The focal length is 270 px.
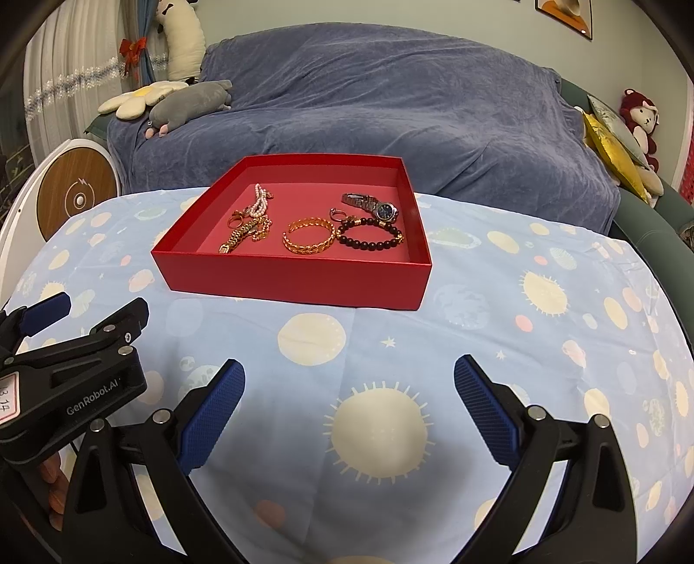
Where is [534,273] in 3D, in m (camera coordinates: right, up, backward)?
(0.218, 0.009, -0.256)

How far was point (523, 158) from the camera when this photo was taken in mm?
676

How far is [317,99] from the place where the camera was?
3.105 ft

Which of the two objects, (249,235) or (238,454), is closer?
(238,454)

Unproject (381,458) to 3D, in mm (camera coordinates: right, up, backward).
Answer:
(20, -106, -134)

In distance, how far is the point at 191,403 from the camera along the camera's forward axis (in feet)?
0.220

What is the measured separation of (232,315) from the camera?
208 mm

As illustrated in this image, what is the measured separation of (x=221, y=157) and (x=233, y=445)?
92.3 centimetres

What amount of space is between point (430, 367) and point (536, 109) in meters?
1.405

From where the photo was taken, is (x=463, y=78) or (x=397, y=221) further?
(x=463, y=78)

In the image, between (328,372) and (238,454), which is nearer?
(238,454)

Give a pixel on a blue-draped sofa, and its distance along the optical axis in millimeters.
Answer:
(368,108), 879 millimeters

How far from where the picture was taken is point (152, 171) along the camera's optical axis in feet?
2.677

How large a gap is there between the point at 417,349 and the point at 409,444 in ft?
0.239

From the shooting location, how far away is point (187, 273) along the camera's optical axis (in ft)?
0.671

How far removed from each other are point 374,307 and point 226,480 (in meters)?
0.170

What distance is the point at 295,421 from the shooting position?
0.149 metres

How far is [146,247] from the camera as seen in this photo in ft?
0.900
